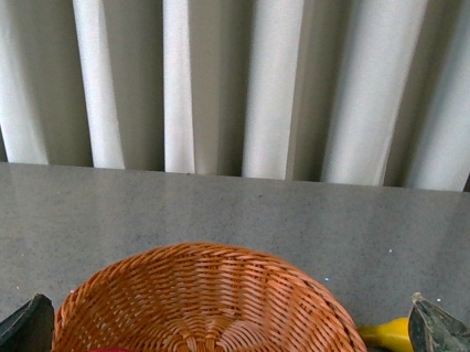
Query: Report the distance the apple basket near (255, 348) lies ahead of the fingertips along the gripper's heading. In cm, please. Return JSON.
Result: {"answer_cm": 19.7}
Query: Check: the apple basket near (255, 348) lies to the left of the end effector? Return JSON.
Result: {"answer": false}
